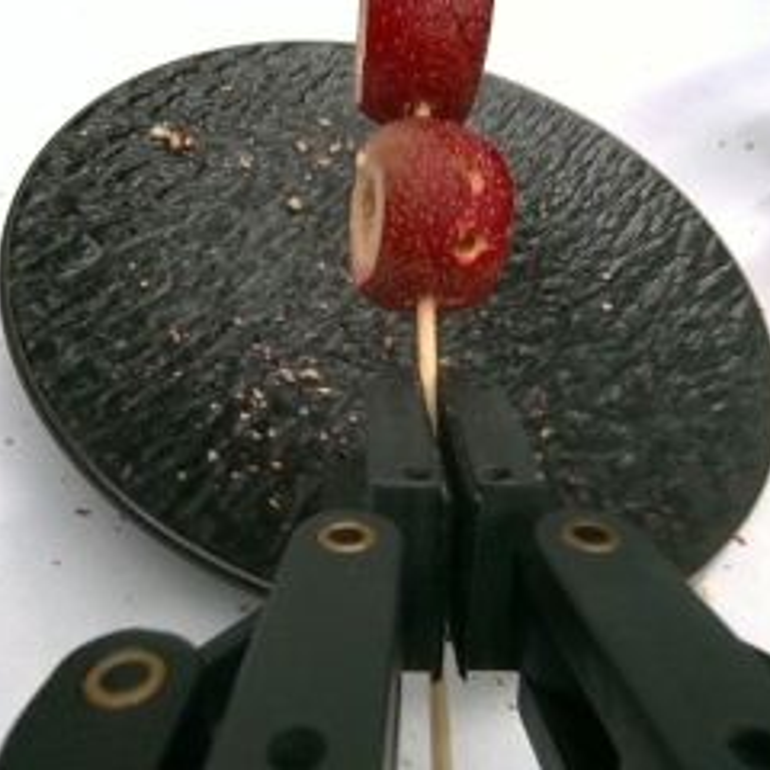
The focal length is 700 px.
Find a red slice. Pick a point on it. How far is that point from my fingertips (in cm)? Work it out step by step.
Where the fingertips would meet: pixel (416, 431), depth ≈ 11.4 cm
Red slice: pixel (434, 194), depth ≈ 8.7 cm
Ahead = object depth - fingertip depth = 8.7 - 11.4 = -2.7 cm
Right of the fingertips ≈ 0.0 cm
Down from the fingertips ≈ -3.1 cm
Total distance = √(ahead² + right² + down²) = √((-2.7)² + 0.0² + (-3.1)²) = 4.1 cm
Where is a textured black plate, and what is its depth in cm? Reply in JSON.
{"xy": [197, 335], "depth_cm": 17.3}
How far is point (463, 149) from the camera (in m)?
0.089
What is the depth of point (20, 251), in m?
0.164
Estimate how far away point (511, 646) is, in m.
0.073
